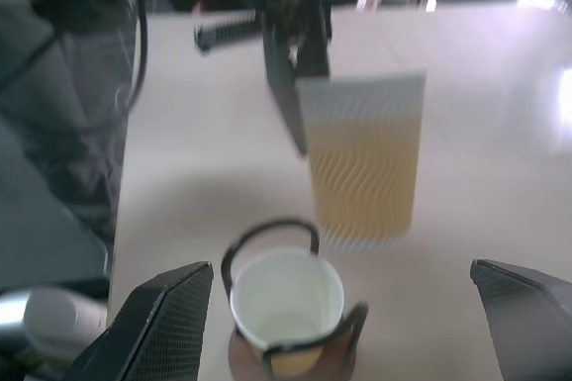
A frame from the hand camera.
Q: Find the true width of the cup @ (362, 124). [centimetres]
A: 5.7
Q: How far does the cup @ (362, 124) lie from the point of view of this shot? [centimetres]
A: 18.9
